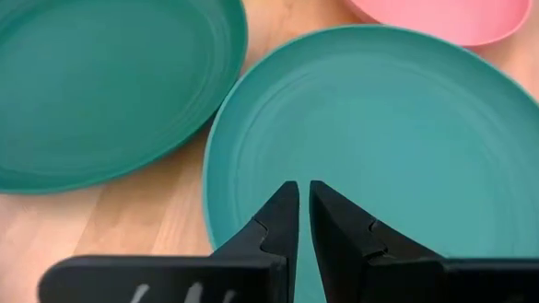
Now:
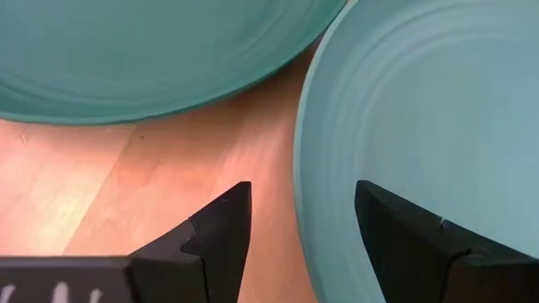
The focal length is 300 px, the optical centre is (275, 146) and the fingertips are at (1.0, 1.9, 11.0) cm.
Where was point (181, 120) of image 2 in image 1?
[136, 176]
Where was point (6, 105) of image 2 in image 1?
[10, 184]
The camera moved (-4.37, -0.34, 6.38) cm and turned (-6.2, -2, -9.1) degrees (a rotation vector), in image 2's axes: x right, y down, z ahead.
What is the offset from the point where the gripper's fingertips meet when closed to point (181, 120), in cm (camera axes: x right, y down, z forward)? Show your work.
Same point in image 1: (136, 176)
Lens distortion: small
Without the rotation = (136, 176) rotated by (6.2, 2, 9.1) degrees = (148, 122)
Parallax in x = 148 − 181 = -33 px
Pixels from centre = 148 − 275 = -127 px
Depth = (focal length × move right − pixels from centre × move ahead) / parallax = (300 × (-4.37) − (-127) × 6.38) / (-33) = (-1311 − (-810.26)) / (-33) = -500.74 / (-33) = 15.2 cm
Right of the camera = (x − centre x) × depth / focal length = (181 − 275) × 15.2 / 300 = -4.8 cm
Down from the camera = (y − centre y) × depth / focal length = (120 − 146) × 15.2 / 300 = -1.3 cm
Offset = (right, down, depth) − fingertips = (-4.8, -1.3, 15.2) − (1.0, 1.9, 11.0) = (-5.8, -3.2, 4.2) cm
Would the fingertips close on that exact spot? no
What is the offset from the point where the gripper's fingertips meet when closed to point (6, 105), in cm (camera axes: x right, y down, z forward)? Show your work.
Same point in image 1: (10, 184)
Lens distortion: small, but there's too little parallax to triangulate reliably
Depth ≈ 12.4 cm
Right of the camera ≈ -11.3 cm
Down from the camera ≈ -1.7 cm
Offset = (right, down, depth) − fingertips = (-11.3, -1.7, 12.4) − (1.0, 1.9, 11.0) = (-12.3, -3.6, 1.4) cm
Would the fingertips close on that exact spot? no
